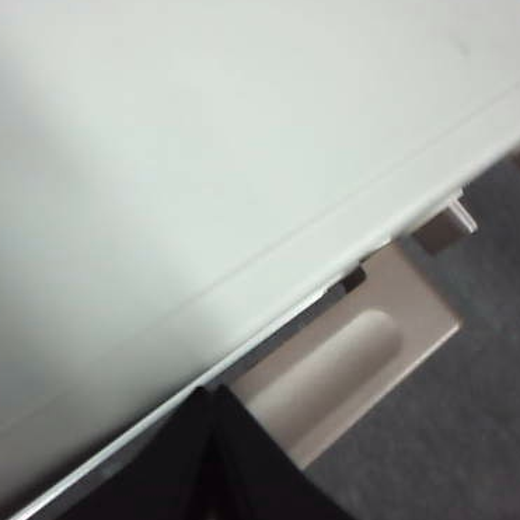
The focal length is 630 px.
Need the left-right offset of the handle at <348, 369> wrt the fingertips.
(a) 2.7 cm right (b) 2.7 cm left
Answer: a
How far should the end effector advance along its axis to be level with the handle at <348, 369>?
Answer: 1.0 cm
